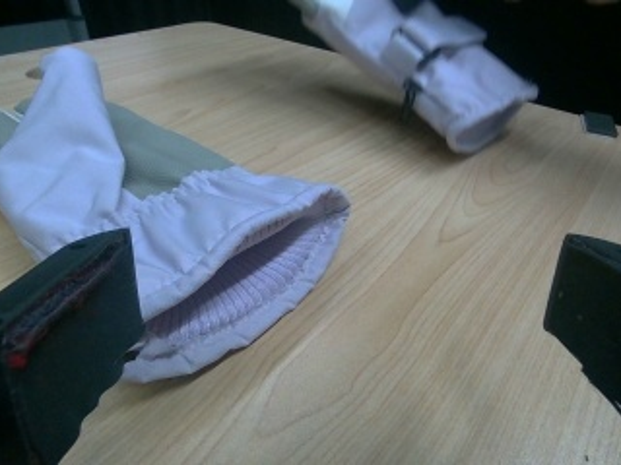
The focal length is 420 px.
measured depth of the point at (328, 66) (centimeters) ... 43.7
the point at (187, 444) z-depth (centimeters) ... 12.5
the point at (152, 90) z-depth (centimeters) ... 36.3
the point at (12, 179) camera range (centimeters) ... 17.8
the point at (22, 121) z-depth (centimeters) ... 20.0
